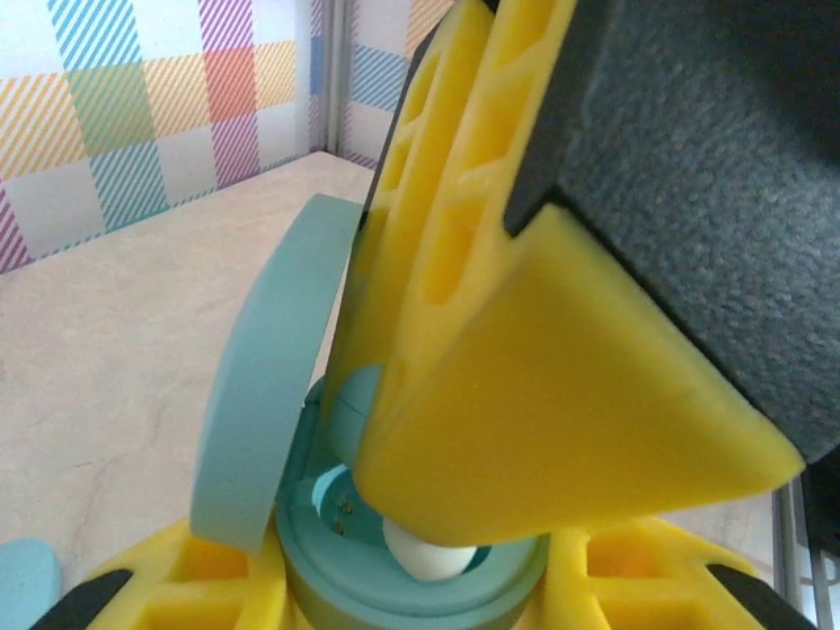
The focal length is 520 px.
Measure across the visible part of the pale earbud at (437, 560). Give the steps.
Physical span ≈ 1.1 cm
Edge pixels: (386, 544), (465, 569)
Span in the image = √((465 - 386)² + (569 - 544)²) = 83 px
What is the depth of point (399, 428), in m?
0.05
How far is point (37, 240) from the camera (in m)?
0.54
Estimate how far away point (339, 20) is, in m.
0.79
